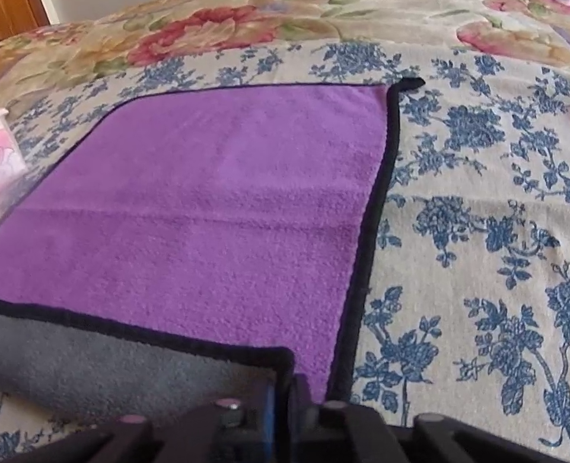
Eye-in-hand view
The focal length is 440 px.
> Range to the spot at pixel <429, 40>?
approx. 0.482m
> I'd like to know the distance between the spot at pixel <133, 200> and the spot at pixel <409, 415>.
approx. 0.216m
> Which is farther from the spot the photo was taken from, the spot at pixel <235, 273> or the spot at pixel <409, 415>?
the spot at pixel <235, 273>
> Tell me if the spot at pixel <499, 352> is beyond 0.07m from the camera.
yep
> Which is farther from the spot the photo was taken from, the spot at pixel <133, 200> or the spot at pixel <511, 245>?
the spot at pixel <133, 200>
